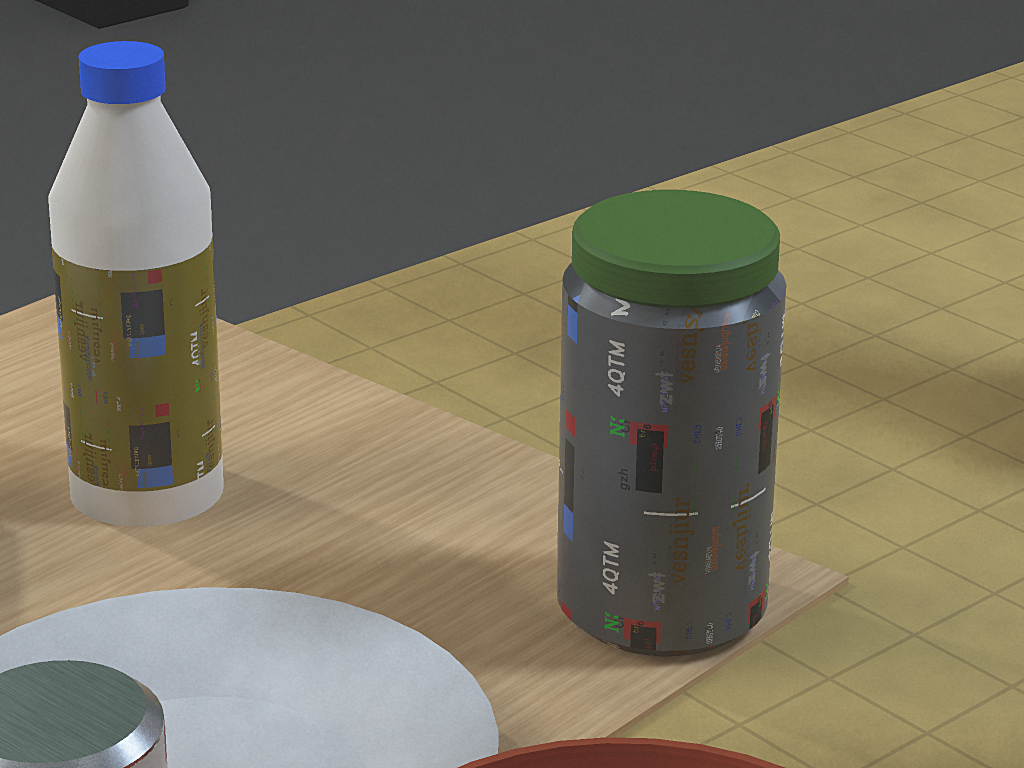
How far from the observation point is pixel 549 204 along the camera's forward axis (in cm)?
286.5

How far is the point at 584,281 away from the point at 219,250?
74.77 inches

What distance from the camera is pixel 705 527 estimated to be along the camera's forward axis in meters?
0.89

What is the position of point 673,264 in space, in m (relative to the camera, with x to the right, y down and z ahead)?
(0.052, -0.038, 0.853)

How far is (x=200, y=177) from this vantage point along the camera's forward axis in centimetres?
96.6

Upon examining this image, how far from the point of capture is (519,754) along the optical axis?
753 mm

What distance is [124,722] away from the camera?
0.64 meters

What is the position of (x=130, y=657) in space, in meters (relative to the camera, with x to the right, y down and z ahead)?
(-0.128, 0.092, 0.893)

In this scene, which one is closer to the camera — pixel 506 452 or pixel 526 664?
pixel 526 664

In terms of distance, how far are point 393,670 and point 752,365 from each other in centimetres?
15.5

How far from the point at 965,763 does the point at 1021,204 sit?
48.9 cm

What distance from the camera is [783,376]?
3.684 ft

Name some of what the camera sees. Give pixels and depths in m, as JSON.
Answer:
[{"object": "jar", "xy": [669, 420], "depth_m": 0.871}]

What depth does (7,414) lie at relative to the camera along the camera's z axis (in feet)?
3.54

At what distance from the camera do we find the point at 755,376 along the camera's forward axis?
34.48 inches

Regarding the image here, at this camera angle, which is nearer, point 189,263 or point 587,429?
point 587,429

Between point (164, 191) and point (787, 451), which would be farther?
point (787, 451)

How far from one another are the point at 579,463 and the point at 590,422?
18mm
